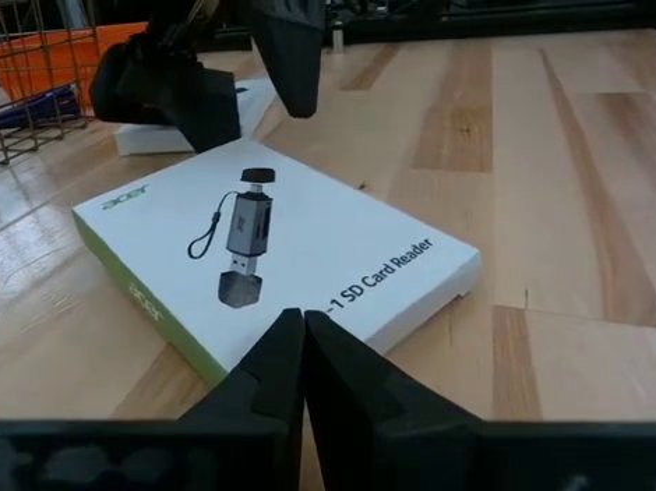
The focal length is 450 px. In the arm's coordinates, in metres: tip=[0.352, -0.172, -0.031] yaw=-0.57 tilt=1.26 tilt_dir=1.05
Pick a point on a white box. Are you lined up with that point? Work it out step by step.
White box: at (358, 264)
Where the gripper would land if it went straight down: (316, 393)
Gap right in the image ≈ 0.016 m
Gap up in the image ≈ 0.032 m
Image right, in the arm's axes = (cos(yaw), sin(yaw)) = (cos(-0.57), sin(-0.57)) = (0.842, -0.540)
Image up, in the arm's axes = (-sin(yaw), cos(yaw)) = (0.540, 0.842)
Move = gap right × image right + gap up × image up = 0.016 × (0.842, -0.540) + 0.032 × (0.540, 0.842) = (0.031, 0.018) m
New position = tip + move = (0.352, -0.172) + (0.031, 0.018) = (0.383, -0.154) m
Distance to move = √(0.031² + 0.018²) = 0.036 m
Lined up (within 0.02 m)? 0.036 ≥ 0.02, so no
